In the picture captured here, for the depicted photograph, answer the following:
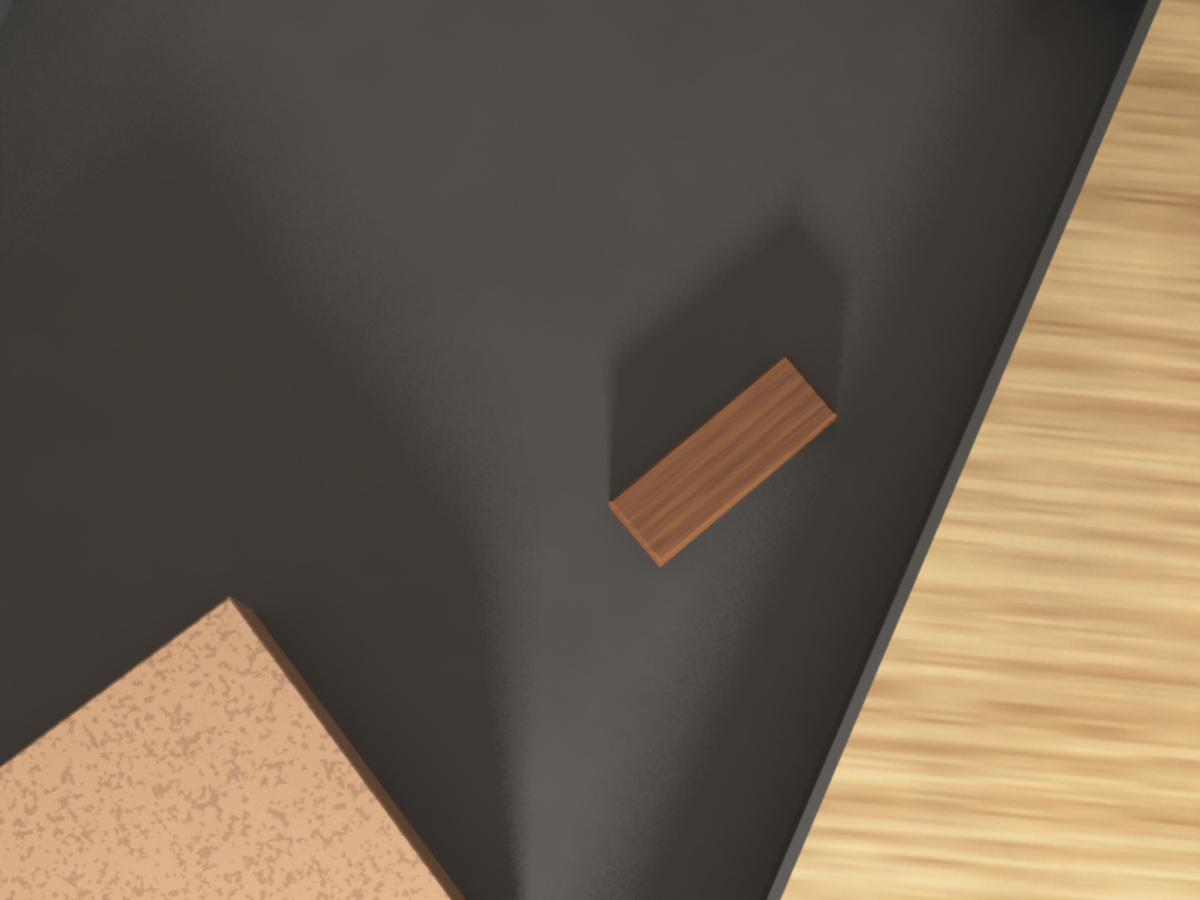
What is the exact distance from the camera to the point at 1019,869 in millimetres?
1451

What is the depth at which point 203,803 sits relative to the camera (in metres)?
1.372

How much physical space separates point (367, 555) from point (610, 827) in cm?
13.5

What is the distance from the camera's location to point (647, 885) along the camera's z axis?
144.9 centimetres

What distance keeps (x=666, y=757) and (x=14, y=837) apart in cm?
24.4

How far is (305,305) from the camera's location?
1472 millimetres

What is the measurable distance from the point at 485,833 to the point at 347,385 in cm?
17.4

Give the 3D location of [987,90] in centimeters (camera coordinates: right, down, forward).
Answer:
(14.6, -13.5, 147.8)

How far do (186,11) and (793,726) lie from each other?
1.157ft

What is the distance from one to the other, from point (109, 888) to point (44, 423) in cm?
19.4

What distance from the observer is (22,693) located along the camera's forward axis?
145.8 centimetres

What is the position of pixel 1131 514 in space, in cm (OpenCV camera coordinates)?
(19.8, 2.4, 146.4)

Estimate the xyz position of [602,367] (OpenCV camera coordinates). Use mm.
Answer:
(1, -31, 1468)

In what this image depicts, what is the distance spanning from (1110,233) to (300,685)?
1.142ft

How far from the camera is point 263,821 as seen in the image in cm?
137.1

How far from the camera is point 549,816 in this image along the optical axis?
145.2cm

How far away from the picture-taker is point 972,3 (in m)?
1.481

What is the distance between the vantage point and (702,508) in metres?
1.438
